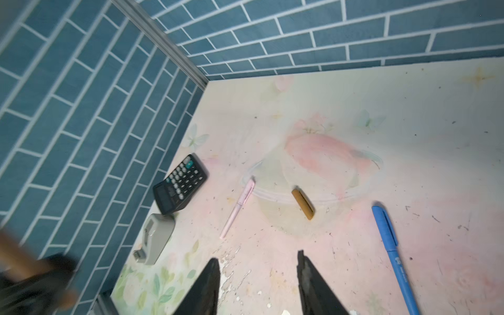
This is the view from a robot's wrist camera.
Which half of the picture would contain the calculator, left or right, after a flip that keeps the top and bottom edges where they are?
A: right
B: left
A
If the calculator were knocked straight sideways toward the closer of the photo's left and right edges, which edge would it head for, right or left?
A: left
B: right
A
